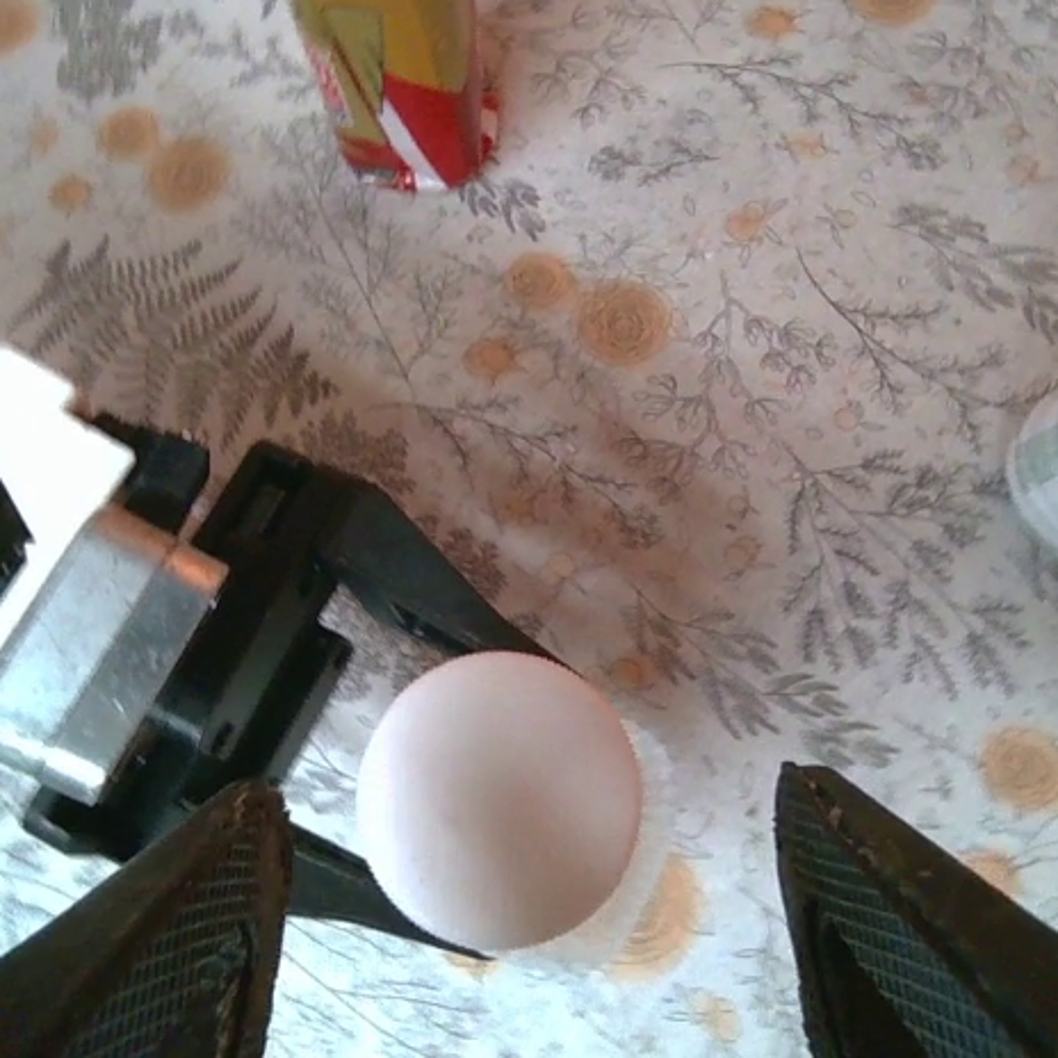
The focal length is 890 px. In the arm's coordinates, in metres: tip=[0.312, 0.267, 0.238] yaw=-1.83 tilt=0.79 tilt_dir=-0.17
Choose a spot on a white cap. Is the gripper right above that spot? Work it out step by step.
White cap: at (502, 796)
Where the gripper would land: (548, 815)
Error right in the picture ~ -0.007 m
Error up in the picture ~ 0.002 m
Picture right, in the arm's axes = (cos(yaw), sin(yaw)) = (cos(-1.83), sin(-1.83)) = (-0.256, -0.967)
Picture up, in the arm's axes = (-sin(yaw), cos(yaw)) = (0.967, -0.256)
Move = error right * picture right + error up * picture up = -0.007 * (-0.256, -0.967) + 0.002 * (0.967, -0.256) = (0.004, 0.006) m
Goal = tip + move = (0.312, 0.267) + (0.004, 0.006) = (0.316, 0.273) m
Length of the move = sqrt(0.004**2 + 0.006**2) = 0.007 m
Lined up (within 0.02 m)? 0.007 < 0.02, so yes
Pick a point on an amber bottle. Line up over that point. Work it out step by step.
Amber bottle: at (400, 67)
Where the gripper would land: (548, 815)
Error right in the picture ~ -0.055 m
Error up in the picture ~ 0.253 m
Picture right, in the arm's axes = (cos(yaw), sin(yaw)) = (cos(-1.83), sin(-1.83)) = (-0.256, -0.967)
Picture up, in the arm's axes = (-sin(yaw), cos(yaw)) = (0.967, -0.256)
Move = error right * picture right + error up * picture up = -0.055 * (-0.256, -0.967) + 0.253 * (0.967, -0.256) = (0.259, -0.012) m
Goal = tip + move = (0.312, 0.267) + (0.259, -0.012) = (0.571, 0.255) m
Length of the move = sqrt(0.259**2 + (-0.012)**2) = 0.259 m
Lined up before the move (within 0.02 m)? 0.259 >= 0.02, so no
